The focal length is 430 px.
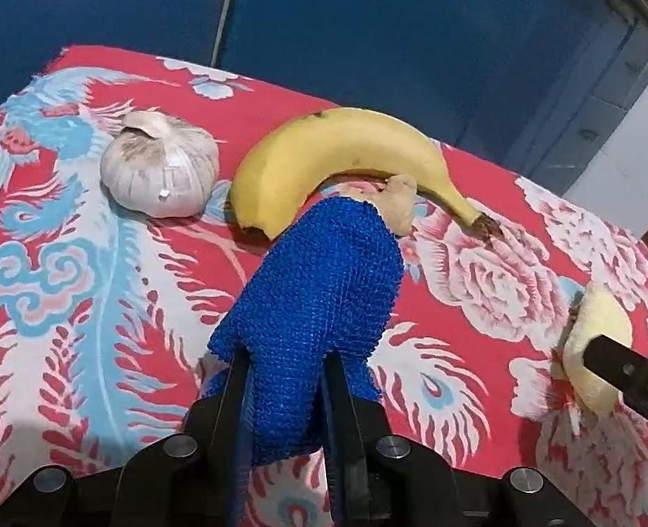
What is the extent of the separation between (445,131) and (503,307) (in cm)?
53.8

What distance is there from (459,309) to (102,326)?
6.63 inches

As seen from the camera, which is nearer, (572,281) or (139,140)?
(139,140)

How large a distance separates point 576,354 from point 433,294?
0.091 metres

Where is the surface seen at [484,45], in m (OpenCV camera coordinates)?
(0.244, -0.319, 0.551)

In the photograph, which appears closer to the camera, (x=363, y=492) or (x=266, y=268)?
(x=363, y=492)

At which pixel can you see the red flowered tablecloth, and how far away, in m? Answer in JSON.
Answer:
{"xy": [22, 333], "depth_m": 0.132}

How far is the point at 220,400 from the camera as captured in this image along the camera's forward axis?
0.309ft

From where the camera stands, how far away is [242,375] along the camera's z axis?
4.06 inches

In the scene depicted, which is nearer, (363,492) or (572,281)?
(363,492)

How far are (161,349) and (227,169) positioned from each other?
0.359ft

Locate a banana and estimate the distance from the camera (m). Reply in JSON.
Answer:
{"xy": [336, 155], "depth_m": 0.220}

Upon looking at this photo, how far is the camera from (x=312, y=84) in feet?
1.608

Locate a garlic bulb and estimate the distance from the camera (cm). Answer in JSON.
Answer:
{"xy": [160, 172], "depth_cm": 16.6}

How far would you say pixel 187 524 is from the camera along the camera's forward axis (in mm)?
64

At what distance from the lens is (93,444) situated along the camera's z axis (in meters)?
0.121

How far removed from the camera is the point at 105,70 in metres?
0.247

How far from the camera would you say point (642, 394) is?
141 mm

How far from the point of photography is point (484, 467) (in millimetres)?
164

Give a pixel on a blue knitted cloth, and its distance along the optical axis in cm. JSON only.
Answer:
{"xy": [312, 305], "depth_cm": 11.3}

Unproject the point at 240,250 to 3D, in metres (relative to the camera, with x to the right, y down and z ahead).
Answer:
(-0.038, -0.006, 0.192)
